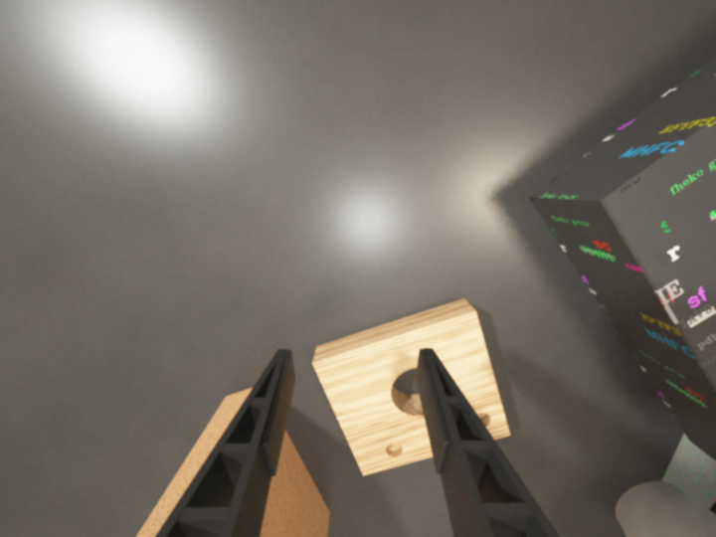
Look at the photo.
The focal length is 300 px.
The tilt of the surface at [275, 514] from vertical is 0 degrees.
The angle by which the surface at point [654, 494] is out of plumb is 13 degrees.
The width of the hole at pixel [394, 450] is 1.0 cm.
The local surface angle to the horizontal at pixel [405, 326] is 90 degrees.
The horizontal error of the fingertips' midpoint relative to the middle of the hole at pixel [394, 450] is 9.4 cm.
